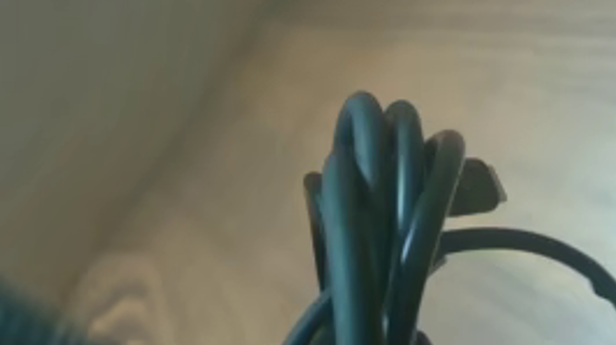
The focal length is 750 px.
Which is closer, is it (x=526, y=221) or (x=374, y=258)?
(x=374, y=258)

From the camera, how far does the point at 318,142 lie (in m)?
0.603

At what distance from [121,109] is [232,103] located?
12.6 centimetres

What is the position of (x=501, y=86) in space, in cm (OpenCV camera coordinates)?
(12.1, -5.3, 45.6)

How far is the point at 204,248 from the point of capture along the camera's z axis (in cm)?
66.6

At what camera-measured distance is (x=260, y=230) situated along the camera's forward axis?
605mm

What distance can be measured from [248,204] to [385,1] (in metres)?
0.210

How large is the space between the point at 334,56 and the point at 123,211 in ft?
1.083

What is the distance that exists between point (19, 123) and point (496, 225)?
22.07 inches

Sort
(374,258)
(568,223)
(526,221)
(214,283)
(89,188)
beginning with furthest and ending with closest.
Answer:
(89,188) → (214,283) → (526,221) → (568,223) → (374,258)

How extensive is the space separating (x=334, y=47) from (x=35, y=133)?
336 millimetres

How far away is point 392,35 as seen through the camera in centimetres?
60.1

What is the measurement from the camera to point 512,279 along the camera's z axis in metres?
0.374

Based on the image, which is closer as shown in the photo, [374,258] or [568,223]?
[374,258]

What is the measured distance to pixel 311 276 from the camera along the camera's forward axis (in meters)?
0.513

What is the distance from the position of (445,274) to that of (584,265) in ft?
0.290

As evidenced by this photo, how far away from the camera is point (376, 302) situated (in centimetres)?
8.6

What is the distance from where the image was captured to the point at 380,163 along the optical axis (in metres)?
0.104

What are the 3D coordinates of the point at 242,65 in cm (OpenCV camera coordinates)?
(-7.1, -11.9, 83.6)

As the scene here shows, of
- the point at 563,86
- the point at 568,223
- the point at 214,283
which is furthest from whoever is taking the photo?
the point at 214,283

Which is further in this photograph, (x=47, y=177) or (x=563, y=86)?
(x=47, y=177)

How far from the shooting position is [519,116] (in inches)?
16.95

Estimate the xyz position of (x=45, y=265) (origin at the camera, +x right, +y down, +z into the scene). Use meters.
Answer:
(-0.276, 0.096, 0.841)
